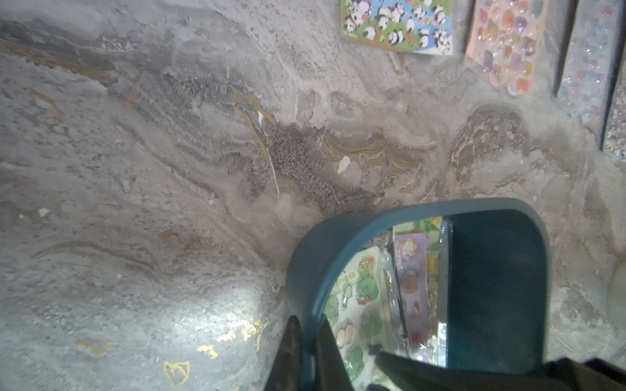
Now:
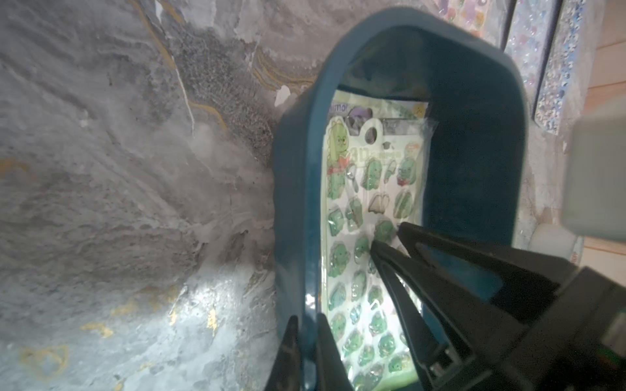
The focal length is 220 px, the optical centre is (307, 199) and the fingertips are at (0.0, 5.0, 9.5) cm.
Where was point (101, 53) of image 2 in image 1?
[224, 153]
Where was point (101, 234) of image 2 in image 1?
[215, 280]
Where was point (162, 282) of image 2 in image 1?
[251, 317]
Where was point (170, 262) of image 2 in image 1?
[258, 301]
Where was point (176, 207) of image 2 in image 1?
[264, 258]
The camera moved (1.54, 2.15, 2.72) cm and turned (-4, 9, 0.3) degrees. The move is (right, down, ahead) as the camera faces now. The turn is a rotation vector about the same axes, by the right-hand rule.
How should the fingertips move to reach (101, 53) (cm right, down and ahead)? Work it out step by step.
In image 1: (224, 153)
Lens distortion: small
Without the rotation = (224, 153) rotated by (4, -9, -0.3) degrees = (179, 133)
Disparity in y = 133 - 53 = 80 px
Pixels from centre = 133 - 199 = -66 px
Depth = (focal length * move down - pixels from centre * move ahead) / disparity = (220 * 2.15 - (-66) * 2.72) / 80 = (473 - (-179.52)) / 80 = 652.52 / 80 = 8.2 cm
Right of the camera ≈ -7.7 cm
Down from the camera ≈ -5.1 cm
From the fingertips = (right, down, depth) - fingertips = (-7.7, -5.1, 8.2) - (0.0, 5.0, 9.5) = (-7.7, -10.1, -1.3) cm
Would closing now pinch that exact spot? no
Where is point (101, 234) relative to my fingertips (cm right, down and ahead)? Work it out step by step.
In image 1: (215, 280)
Lens distortion: small
Without the rotation = (215, 280) rotated by (4, -9, -0.3) degrees = (174, 269)
Disparity in x = 174 - 101 = 73 px
Pixels from centre = 174 - 307 = -133 px
Depth = (focal length * move right - pixels from centre * move ahead) / disparity = (220 * 1.54 - (-133) * 2.72) / 73 = (338.8 - (-361.76)) / 73 = 700.56 / 73 = 9.6 cm
Right of the camera = (x - centre x) * depth / focal length = (101 - 307) * 9.6 / 220 = -9.0 cm
Down from the camera = (y - centre y) * depth / focal length = (234 - 199) * 9.6 / 220 = 1.5 cm
From the fingertips = (right, down, depth) - fingertips = (-9.0, 1.5, 9.6) - (0.0, 5.0, 9.5) = (-9.0, -3.5, 0.1) cm
Would closing now pinch that exact spot? no
